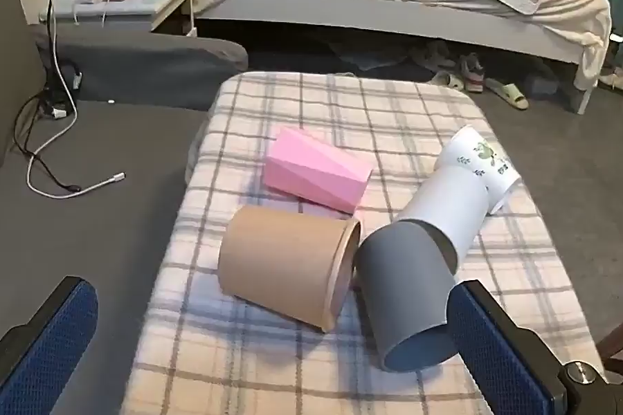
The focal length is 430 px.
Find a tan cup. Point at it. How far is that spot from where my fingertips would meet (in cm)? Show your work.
Where the fingertips would meet: at (269, 272), depth ~ 13.1 cm
Tan cup: at (280, 260), depth ~ 28.5 cm
Ahead = object depth - fingertip depth = 28.5 - 13.1 = 15.4 cm
Right of the fingertips ~ 0.7 cm
Down from the fingertips ~ 3.3 cm
Total distance = sqrt(ahead**2 + right**2 + down**2) = sqrt(15.4**2 + 0.7**2 + 3.3**2) = 15.8 cm
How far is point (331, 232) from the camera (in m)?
0.288
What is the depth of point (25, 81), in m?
0.866
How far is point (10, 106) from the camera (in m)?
0.817
